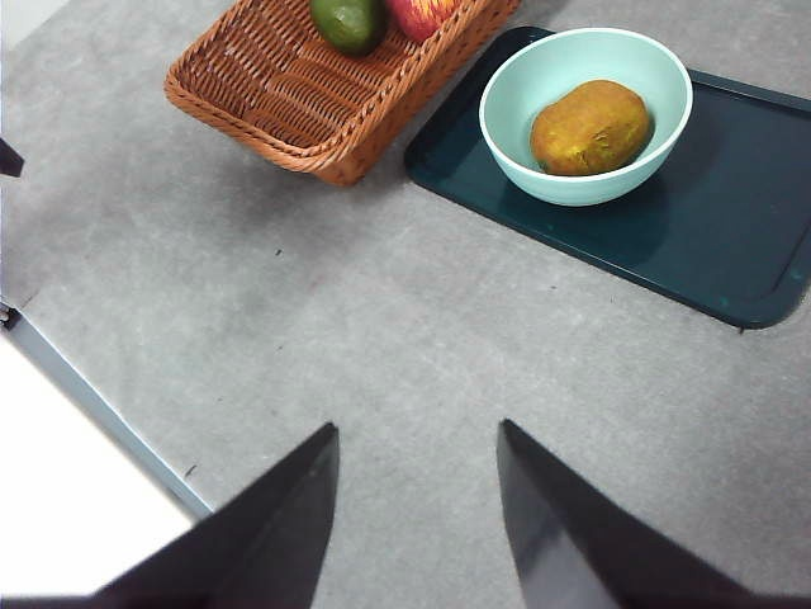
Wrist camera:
Prompt: In the end effector's frame, what displacement reaches the bowl at (545, 70)?
Response: Travel 0.085 metres to the right, 0.078 metres up and 0.304 metres forward.

Prompt: Compute the left/right, up/down and forward/back components of the move to the fruit at (592, 132), in the hand frame.
Response: Approximately 0.104 metres to the right, 0.043 metres up and 0.248 metres forward.

Prompt: What is the lateral distance, with direction, from the gripper tips to the dark tray at (714, 234)?
Response: 0.175 metres to the right to line up with the dark tray at (714, 234).

